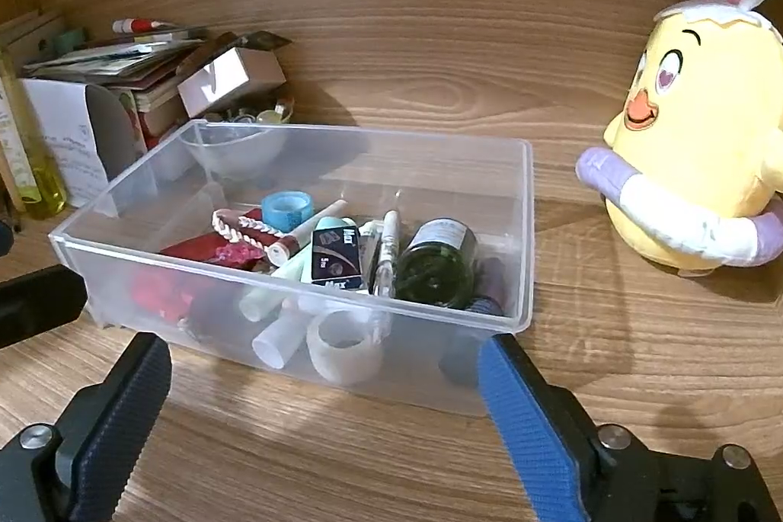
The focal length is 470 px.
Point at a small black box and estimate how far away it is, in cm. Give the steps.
Position in the image: (335, 256)
Edges: (311, 257), (359, 257)
Size in the image = 359 - 311 = 48 px
Physical size ≈ 2.6 cm
Distance = focal length · physical size / size in the image = 470 · 2.6 / 48 = 25.5 cm
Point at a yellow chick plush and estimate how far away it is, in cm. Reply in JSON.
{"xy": [712, 157], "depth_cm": 18.7}
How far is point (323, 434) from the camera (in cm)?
21.2
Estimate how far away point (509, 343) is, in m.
0.106
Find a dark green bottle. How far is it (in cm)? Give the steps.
Position in the image: (438, 264)
Edges: (398, 257), (473, 266)
Size in the image = √((473 - 398)² + (266 - 257)²) = 76 px
Physical size ≈ 3.9 cm
Distance = focal length · physical size / size in the image = 470 · 3.9 / 76 = 24.1 cm
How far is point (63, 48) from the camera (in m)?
0.476
